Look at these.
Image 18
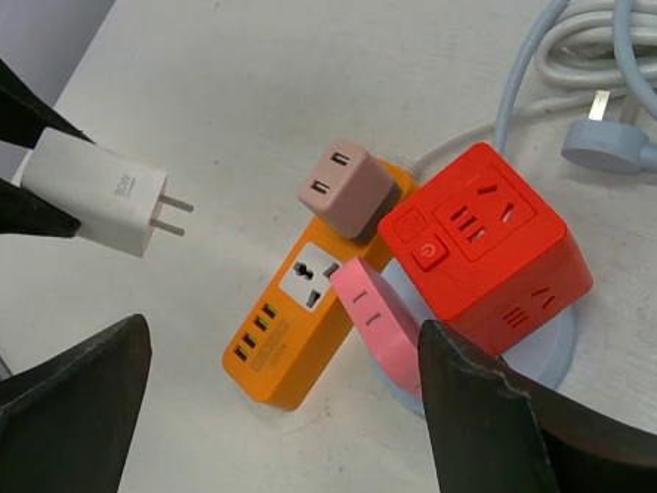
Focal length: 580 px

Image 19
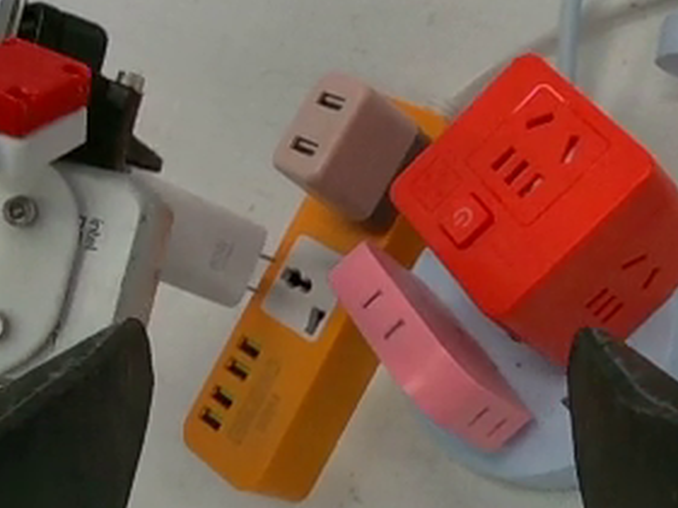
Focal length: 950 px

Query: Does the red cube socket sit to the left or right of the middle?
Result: right
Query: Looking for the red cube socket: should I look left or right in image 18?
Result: right
